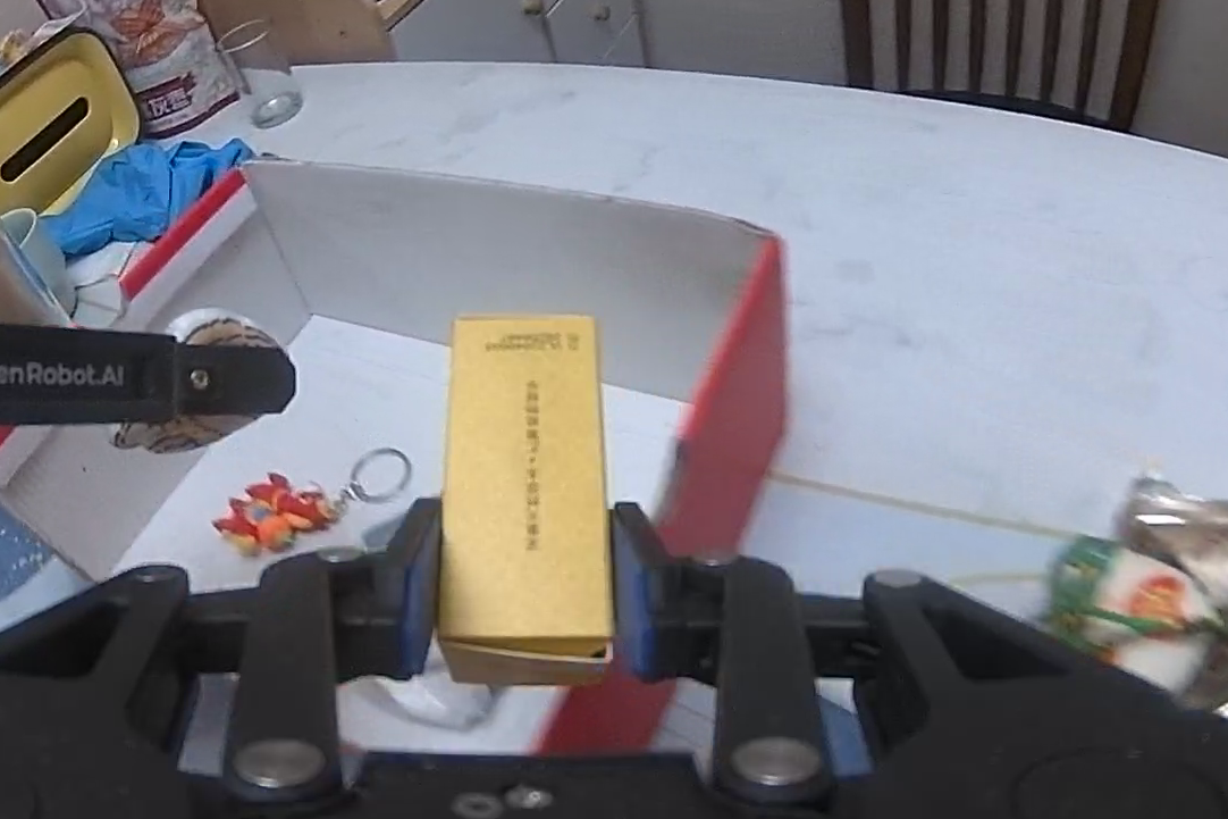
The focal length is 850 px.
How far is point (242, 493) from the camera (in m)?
0.399
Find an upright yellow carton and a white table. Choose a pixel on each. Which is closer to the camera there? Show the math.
Upright yellow carton: at (528, 467), depth ≈ 14.1 cm
White table: at (1059, 251), depth ≈ 38.7 cm
Depths: 14.1 < 38.7
Closer: upright yellow carton
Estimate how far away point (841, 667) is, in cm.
8.6
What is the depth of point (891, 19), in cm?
101.9
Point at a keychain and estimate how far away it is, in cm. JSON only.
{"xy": [300, 507], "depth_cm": 37.1}
